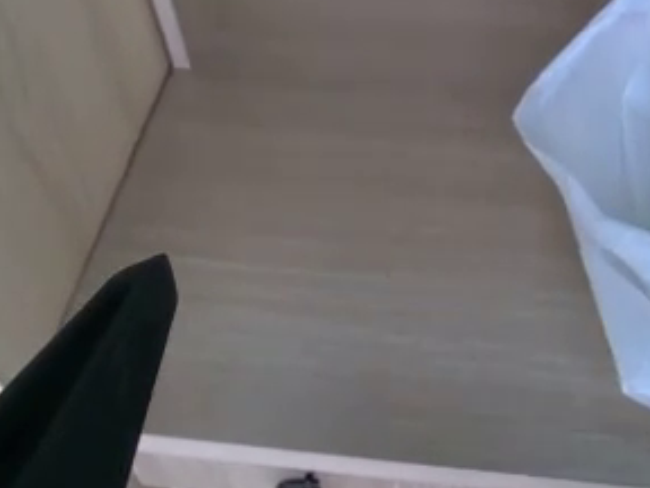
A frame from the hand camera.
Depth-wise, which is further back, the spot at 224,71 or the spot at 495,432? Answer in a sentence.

My answer is the spot at 224,71.

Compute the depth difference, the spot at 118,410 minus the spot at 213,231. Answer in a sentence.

That's about -42.5 cm.

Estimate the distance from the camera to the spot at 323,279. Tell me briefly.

50.1 cm or so.

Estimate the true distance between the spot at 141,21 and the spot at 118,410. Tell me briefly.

Roughly 52.7 cm.

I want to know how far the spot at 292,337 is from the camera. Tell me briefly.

About 47.4 cm.

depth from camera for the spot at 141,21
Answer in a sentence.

I'd say 58.8 cm.

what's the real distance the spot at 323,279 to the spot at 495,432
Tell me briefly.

15.3 cm or so.

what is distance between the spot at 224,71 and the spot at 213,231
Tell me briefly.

Around 17.1 cm.

